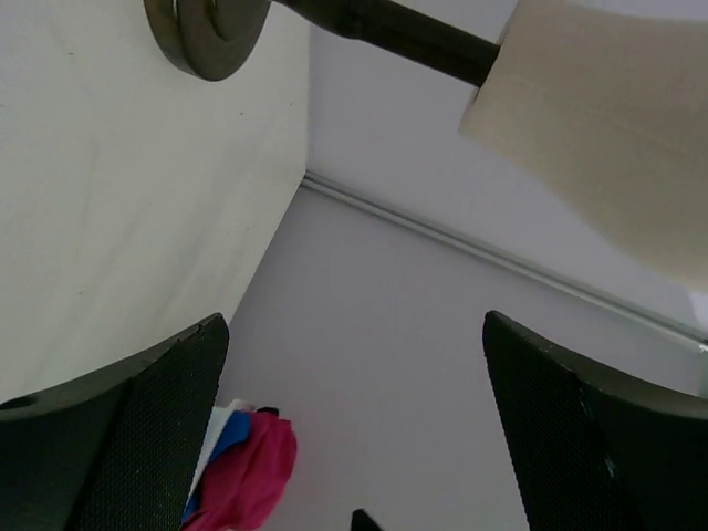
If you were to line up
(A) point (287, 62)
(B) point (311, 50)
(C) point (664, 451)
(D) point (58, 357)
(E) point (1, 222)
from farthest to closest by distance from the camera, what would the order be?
1. (B) point (311, 50)
2. (A) point (287, 62)
3. (D) point (58, 357)
4. (E) point (1, 222)
5. (C) point (664, 451)

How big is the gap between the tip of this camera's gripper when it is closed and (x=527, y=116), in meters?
0.181

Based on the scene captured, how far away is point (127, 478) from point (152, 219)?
12.00 inches

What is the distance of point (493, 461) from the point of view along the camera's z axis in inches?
31.65

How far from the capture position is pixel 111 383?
0.283 feet

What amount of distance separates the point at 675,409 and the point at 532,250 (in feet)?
2.807

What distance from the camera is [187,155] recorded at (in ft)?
1.204

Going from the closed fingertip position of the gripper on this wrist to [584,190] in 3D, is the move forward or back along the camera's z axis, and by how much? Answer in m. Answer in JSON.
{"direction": "forward", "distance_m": 0.111}

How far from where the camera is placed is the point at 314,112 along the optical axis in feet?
2.347

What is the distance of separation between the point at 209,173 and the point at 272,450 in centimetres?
41.1

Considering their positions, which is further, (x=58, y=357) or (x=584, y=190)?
(x=58, y=357)

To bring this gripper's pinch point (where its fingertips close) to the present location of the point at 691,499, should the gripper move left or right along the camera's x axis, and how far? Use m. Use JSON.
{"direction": "right", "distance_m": 0.048}

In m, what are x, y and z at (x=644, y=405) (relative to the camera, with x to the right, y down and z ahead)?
(0.048, 0.023, 0.071)

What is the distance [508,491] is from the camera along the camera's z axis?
0.789 meters

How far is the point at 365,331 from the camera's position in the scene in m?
0.857

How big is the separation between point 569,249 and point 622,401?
822 mm

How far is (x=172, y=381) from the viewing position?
0.105m

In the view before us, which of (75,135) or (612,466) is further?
(75,135)

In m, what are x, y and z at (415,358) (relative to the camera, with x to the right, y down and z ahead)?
(0.113, 0.177, 0.852)

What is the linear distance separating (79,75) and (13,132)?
4.6cm

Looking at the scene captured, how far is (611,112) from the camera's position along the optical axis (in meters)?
0.232

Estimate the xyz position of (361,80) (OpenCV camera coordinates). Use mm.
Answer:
(5, -268, 610)

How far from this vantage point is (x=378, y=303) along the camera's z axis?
0.878 metres

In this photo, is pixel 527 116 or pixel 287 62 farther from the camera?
pixel 287 62

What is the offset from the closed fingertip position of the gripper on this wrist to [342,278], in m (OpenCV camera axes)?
(-0.030, 0.001, 0.734)

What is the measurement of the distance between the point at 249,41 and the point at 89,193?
0.178m

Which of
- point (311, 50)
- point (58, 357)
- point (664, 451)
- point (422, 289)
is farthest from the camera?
point (422, 289)
